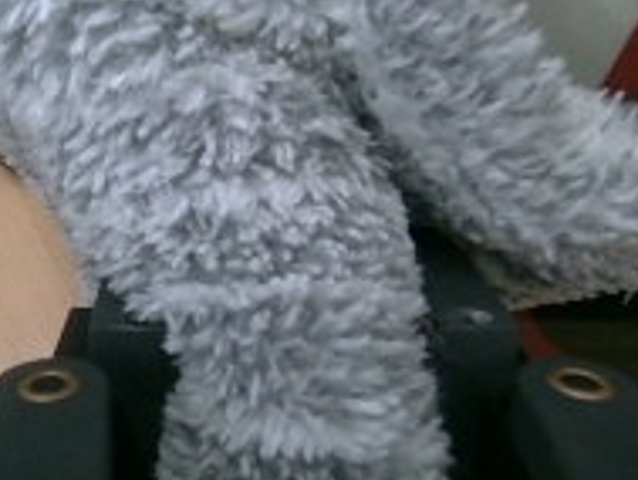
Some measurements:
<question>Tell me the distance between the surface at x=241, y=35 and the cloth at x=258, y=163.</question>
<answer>1.4 centimeters.</answer>
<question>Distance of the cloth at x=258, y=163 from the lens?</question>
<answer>7.5 centimeters.</answer>
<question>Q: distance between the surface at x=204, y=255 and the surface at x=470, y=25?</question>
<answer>3.6 centimeters.</answer>
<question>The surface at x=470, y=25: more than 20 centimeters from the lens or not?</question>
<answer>No.</answer>
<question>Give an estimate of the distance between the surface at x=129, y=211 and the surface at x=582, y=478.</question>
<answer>4.9 centimeters.</answer>
